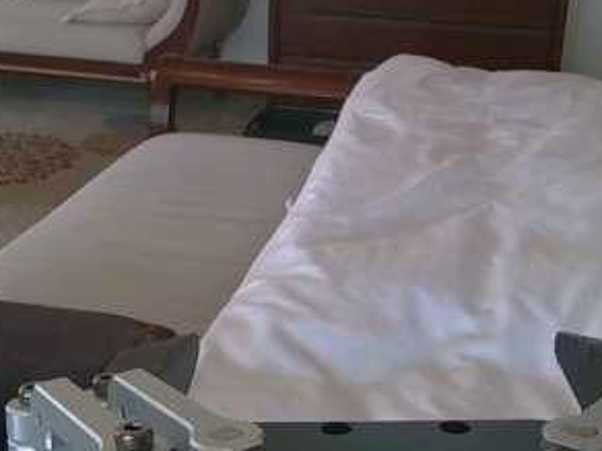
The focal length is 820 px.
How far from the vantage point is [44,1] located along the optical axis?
3.644 meters

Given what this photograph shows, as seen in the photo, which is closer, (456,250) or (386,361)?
(386,361)

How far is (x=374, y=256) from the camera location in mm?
824

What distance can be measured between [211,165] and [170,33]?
1631 mm

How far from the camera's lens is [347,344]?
681 mm

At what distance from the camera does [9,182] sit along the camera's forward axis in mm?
2699

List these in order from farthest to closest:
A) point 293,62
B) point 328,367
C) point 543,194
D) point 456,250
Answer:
point 293,62
point 543,194
point 456,250
point 328,367

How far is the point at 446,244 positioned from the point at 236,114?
2704 millimetres

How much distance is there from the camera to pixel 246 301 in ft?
2.441

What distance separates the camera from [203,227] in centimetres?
131.3

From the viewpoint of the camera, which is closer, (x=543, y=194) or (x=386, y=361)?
(x=386, y=361)

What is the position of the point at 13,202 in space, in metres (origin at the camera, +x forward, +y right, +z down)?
(2.542, -0.885, -0.074)

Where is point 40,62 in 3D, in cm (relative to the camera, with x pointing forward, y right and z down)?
(318.7, -102.1, -64.2)

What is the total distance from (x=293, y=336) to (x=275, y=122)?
2.634 meters

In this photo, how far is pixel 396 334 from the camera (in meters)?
0.703

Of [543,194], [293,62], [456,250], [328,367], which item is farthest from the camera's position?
[293,62]

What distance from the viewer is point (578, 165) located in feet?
3.638

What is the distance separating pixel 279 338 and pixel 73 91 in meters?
3.261

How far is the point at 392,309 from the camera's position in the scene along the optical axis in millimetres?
734

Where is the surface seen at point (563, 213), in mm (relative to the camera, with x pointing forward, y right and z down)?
(958, 314, -15)

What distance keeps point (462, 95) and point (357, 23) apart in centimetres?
180.2

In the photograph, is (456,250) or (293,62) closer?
(456,250)

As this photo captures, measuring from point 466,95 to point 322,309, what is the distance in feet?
2.763
